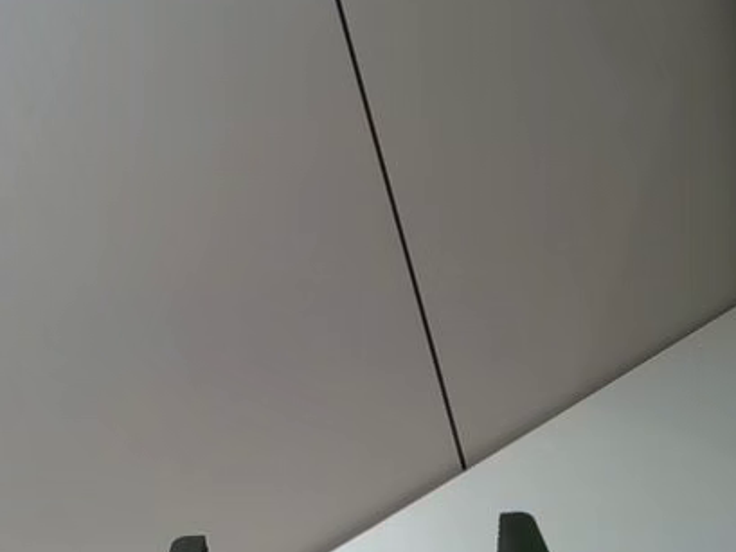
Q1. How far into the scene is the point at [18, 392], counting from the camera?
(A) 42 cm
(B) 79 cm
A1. A

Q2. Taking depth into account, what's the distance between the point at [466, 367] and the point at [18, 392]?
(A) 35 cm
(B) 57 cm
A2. A

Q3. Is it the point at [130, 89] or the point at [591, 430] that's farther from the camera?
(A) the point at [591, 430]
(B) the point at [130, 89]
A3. A

